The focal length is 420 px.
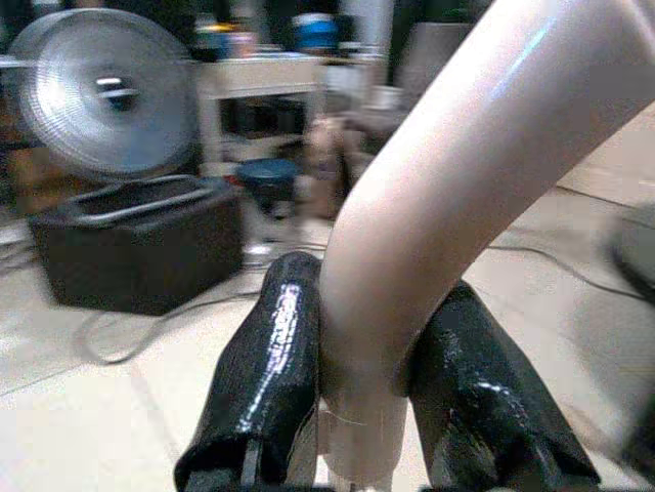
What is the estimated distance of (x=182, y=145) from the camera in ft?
3.700

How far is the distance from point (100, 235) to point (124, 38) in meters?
0.490

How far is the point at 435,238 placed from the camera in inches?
2.37

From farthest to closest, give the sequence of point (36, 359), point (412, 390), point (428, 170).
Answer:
point (36, 359)
point (412, 390)
point (428, 170)

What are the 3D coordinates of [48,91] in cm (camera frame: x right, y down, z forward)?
(-64.3, -34.7, 95.6)

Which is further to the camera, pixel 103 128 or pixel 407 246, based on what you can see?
pixel 103 128

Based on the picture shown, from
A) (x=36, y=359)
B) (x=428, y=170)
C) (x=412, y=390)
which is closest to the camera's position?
(x=428, y=170)

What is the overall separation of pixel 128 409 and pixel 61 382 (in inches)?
7.36

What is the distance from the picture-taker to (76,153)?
98.6 cm

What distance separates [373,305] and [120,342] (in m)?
1.141

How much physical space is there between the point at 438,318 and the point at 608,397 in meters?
1.116

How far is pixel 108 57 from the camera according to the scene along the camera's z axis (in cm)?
100.3

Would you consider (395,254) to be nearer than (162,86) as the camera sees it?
Yes

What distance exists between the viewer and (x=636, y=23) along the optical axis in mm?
63

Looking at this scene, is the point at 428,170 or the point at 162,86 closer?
the point at 428,170

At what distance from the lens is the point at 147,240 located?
103.1 centimetres

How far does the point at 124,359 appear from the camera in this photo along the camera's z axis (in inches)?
39.49

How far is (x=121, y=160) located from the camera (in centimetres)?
104.1

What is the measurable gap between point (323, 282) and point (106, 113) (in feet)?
3.715

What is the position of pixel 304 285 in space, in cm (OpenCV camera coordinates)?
(-0.4, 0.7, 6.9)

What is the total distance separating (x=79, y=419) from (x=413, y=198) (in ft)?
3.430

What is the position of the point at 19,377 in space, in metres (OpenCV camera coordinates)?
(-0.706, 0.312, 0.954)

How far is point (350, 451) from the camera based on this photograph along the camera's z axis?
0.296 feet
